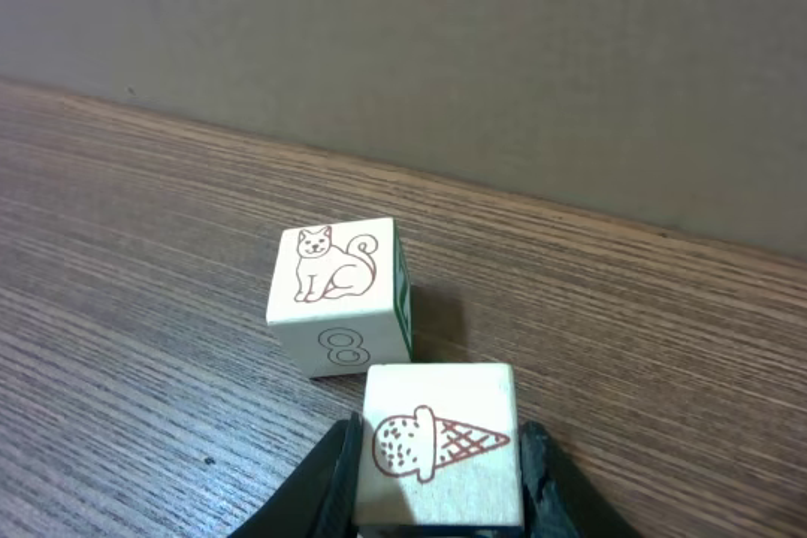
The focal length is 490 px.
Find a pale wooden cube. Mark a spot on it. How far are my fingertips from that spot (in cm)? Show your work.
Where the fingertips would meet: at (441, 446), depth ~ 9.5 cm
Pale wooden cube: at (338, 301), depth ~ 10.9 cm
Forward = object depth - fingertip depth = 10.9 - 9.5 = 1.4 cm
Right of the fingertips ~ -2.3 cm
Down from the fingertips ~ -2.7 cm
Straight-line distance = sqrt(forward**2 + right**2 + down**2) = sqrt(1.4**2 + (-2.3)**2 + (-2.7)**2) = 3.8 cm
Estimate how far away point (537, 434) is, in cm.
8.6
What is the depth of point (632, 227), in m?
0.16
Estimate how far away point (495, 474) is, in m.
0.09
